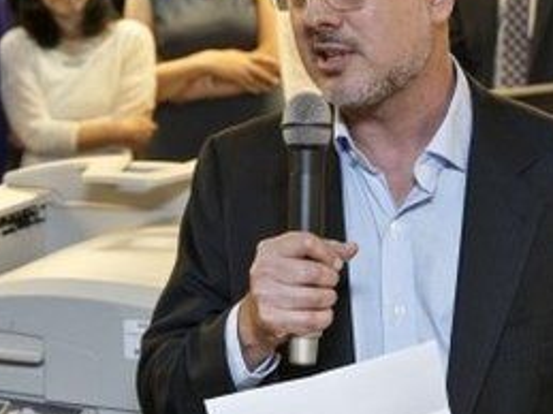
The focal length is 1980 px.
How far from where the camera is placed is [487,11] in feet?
15.2

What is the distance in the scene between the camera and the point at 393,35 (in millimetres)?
1815

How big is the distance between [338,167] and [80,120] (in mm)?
2554

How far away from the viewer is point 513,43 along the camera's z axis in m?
4.61

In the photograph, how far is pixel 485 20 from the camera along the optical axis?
4.62m

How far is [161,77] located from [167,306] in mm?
2739

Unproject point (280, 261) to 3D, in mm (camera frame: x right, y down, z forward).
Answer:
(4, 47, 1692)

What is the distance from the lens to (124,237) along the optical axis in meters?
2.93

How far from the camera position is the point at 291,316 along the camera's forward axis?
1.69 meters

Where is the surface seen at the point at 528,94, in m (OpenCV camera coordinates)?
(0.42, -0.19, 3.34)

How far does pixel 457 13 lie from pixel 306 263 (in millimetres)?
3056

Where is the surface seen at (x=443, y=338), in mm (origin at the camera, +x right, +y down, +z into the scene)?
(159, 125, 1894)

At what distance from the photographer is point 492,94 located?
1978 mm

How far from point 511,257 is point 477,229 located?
4cm

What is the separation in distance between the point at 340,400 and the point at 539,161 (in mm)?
323

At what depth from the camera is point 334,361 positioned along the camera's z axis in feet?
6.17

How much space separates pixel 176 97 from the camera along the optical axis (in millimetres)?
4723

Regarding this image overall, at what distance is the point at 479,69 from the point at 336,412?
296 cm
